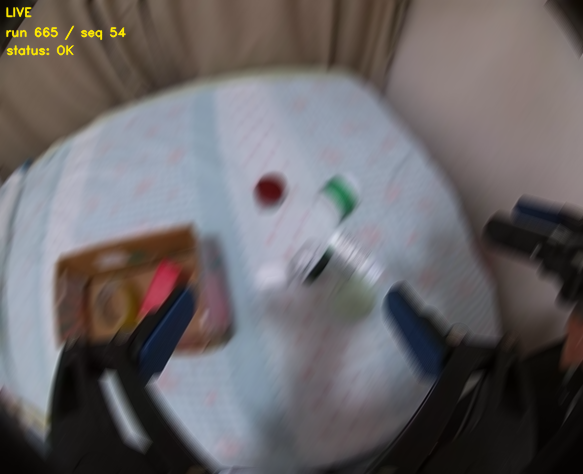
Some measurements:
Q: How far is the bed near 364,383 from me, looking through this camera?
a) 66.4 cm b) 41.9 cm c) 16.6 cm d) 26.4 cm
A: d
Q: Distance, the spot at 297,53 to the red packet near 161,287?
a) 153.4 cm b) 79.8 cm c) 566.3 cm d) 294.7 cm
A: b
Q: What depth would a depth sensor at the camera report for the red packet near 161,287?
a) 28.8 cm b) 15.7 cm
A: a
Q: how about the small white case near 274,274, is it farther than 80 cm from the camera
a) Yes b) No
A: b
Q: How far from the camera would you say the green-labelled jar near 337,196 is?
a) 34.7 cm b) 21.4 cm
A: a
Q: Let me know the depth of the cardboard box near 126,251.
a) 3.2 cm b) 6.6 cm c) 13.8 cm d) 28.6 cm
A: d
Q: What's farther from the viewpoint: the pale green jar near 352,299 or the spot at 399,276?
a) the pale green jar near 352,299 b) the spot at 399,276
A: b
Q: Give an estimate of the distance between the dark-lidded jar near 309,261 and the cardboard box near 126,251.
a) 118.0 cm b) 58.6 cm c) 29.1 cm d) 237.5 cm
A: c
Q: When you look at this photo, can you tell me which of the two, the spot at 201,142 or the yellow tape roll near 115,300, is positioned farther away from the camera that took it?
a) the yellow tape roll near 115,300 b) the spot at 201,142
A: b
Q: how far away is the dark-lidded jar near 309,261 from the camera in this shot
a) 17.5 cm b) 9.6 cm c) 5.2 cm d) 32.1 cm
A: d
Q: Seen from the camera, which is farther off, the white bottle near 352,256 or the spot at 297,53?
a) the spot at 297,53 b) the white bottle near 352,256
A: a
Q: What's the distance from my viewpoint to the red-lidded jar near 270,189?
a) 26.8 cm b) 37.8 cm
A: b
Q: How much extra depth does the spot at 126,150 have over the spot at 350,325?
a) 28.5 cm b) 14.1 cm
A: b
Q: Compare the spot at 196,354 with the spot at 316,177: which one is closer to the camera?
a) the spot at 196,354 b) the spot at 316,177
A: a
